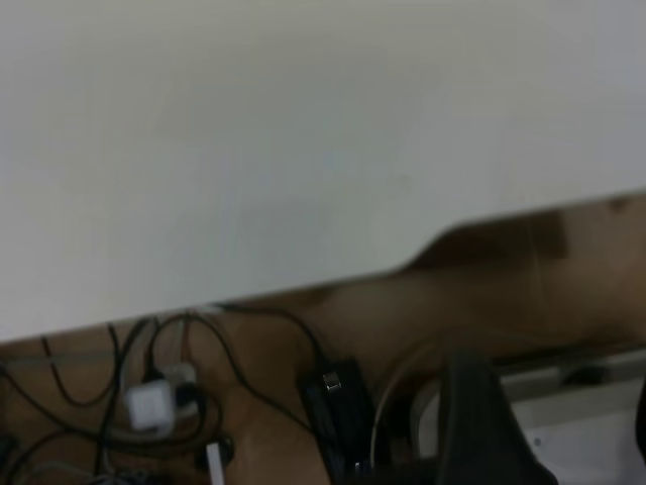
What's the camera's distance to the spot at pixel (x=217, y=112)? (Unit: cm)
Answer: About 45cm
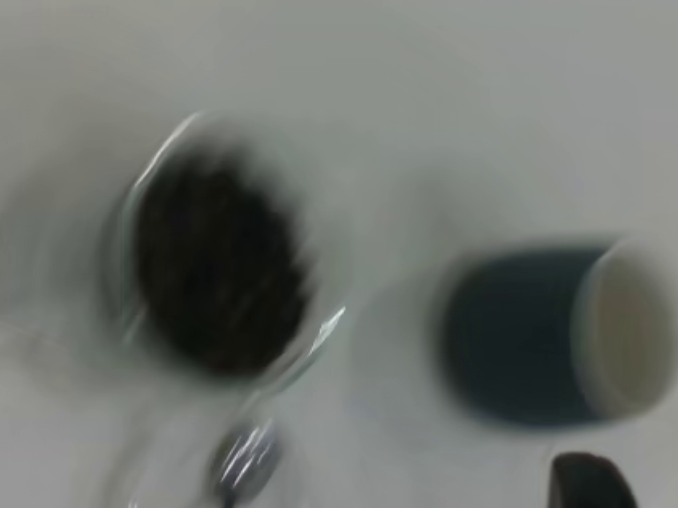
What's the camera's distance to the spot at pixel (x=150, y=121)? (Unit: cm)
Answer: About 39cm
